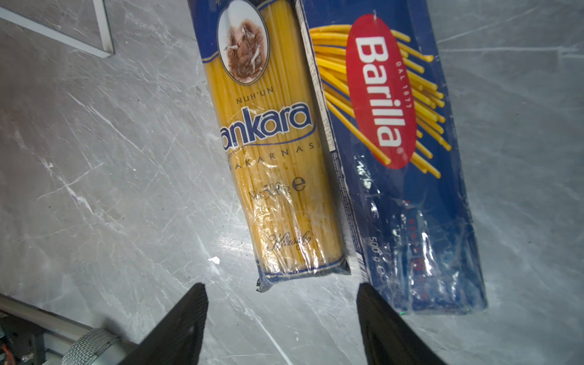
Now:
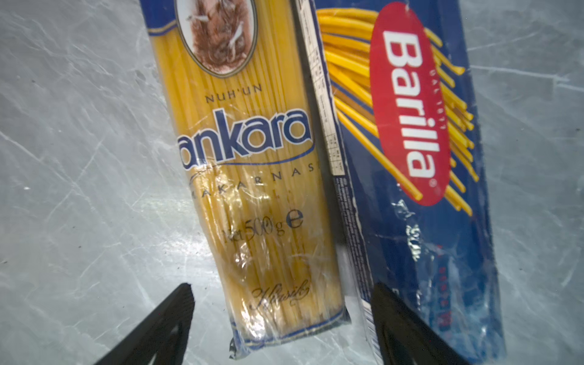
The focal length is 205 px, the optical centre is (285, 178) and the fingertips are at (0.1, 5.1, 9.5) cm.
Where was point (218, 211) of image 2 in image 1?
[245, 179]
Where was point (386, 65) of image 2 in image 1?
[359, 62]
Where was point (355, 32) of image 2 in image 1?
[335, 42]
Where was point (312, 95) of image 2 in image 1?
[312, 91]
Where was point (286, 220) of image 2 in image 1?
[292, 184]
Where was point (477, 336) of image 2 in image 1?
[449, 282]
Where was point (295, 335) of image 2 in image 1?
[301, 272]
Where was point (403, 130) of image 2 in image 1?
[373, 111]
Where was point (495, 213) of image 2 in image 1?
[497, 186]
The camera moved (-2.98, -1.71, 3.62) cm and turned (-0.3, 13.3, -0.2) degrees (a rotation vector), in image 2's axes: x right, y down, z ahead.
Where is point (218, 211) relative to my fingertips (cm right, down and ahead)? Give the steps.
In image 1: (245, 179)
Lens distortion: small
With the camera's turn undone = (245, 179) rotated by (0.3, -13.3, 0.2) degrees = (192, 178)
Shift in y = 178 - 211 = -33 px
Pixels from centre = 178 - 178 = 0 px
Depth = (focal length × move down - pixels from centre × move ahead) / shift = (205 × (-1.71) - 0 × 3.62) / (-33) = (-350.55 - 0) / (-33) = -350.55 / (-33) = 10.6 cm
Right of the camera = (x - centre x) × depth / focal length = (218 - 285) × 10.6 / 205 = -3.5 cm
Down from the camera = (y - centre y) × depth / focal length = (211 - 178) × 10.6 / 205 = 1.7 cm
From the fingertips = (right, down, depth) - fingertips = (-3.5, 1.7, 10.6) - (0.1, 5.1, 9.5) = (-3.6, -3.4, 1.1) cm
Would closing now pinch that exact spot? no
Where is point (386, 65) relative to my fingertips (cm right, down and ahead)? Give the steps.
In image 1: (359, 62)
Lens distortion: small
With the camera's turn undone = (359, 62) rotated by (0.3, -13.3, 0.2) degrees = (309, 67)
Shift in x = 309 - 386 = -77 px
Pixels from centre = 309 - 285 = 24 px
Depth = (focal length × move right - pixels from centre × move ahead) / shift = (205 × (-2.98) - 24 × 3.62) / (-77) = (-610.9 - 86.88) / (-77) = -697.78 / (-77) = 9.1 cm
Right of the camera ≈ 4.5 cm
Down from the camera ≈ -4.7 cm
From the fingertips = (right, down, depth) - fingertips = (4.5, -4.7, 9.1) - (0.1, 5.1, 9.5) = (4.4, -9.8, -0.4) cm
Would closing now pinch that exact spot? no
